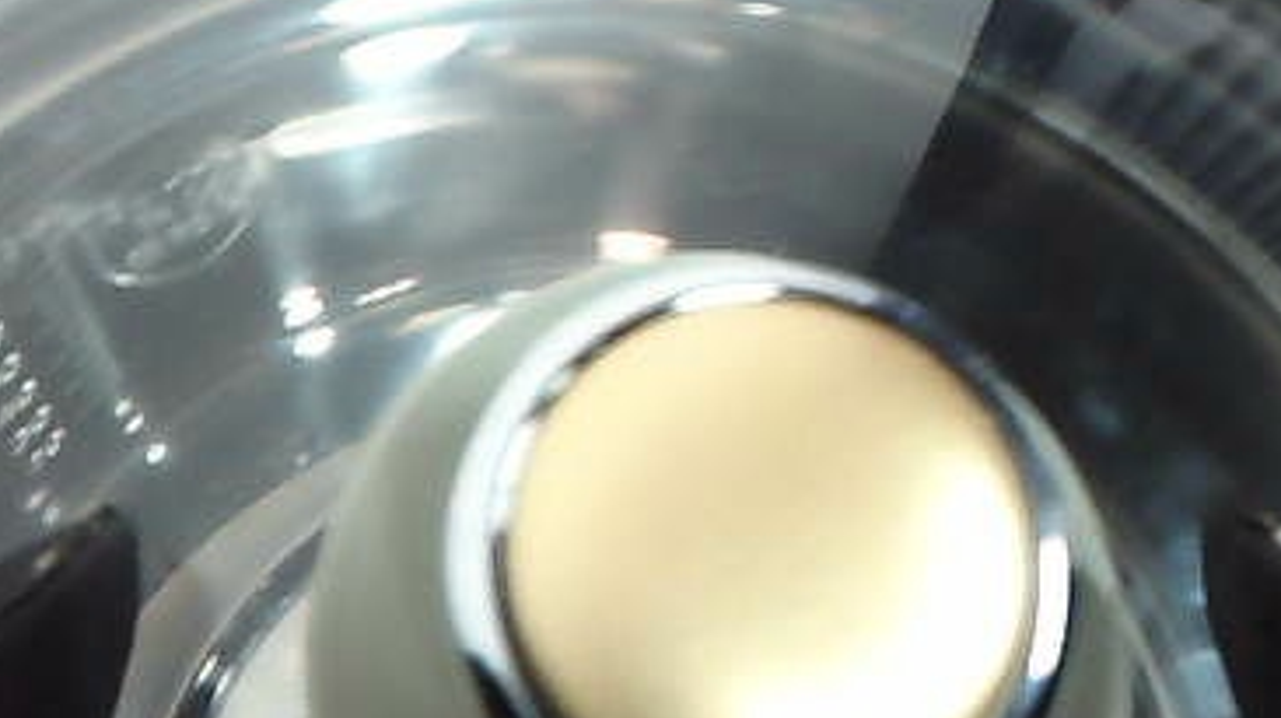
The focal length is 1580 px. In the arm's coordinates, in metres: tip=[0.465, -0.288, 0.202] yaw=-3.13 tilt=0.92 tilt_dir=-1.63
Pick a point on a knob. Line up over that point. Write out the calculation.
Knob: pixel (757, 618)
Going straight down, the gripper lands at: (672, 551)
Error right in the picture ≈ 0.005 m
Error up in the picture ≈ -0.009 m
Picture right, in the arm's axes = (cos(yaw), sin(yaw)) = (cos(-3.13), sin(-3.13)) = (-1.000, -0.012)
Picture up, in the arm's axes = (-sin(yaw), cos(yaw)) = (0.012, -1.000)
Move = error right × picture right + error up × picture up = 0.005 × (-1.000, -0.012) + (-0.009) × (0.012, -1.000) = (-0.005, 0.009) m
Target = tip + move = (0.465, -0.288) + (-0.005, 0.009) = (0.460, -0.279) m
Length of the move = √((-0.005)² + 0.009²) = 0.010 m
Lined up before the move (within 0.02 m)? 0.010 < 0.02, so yes
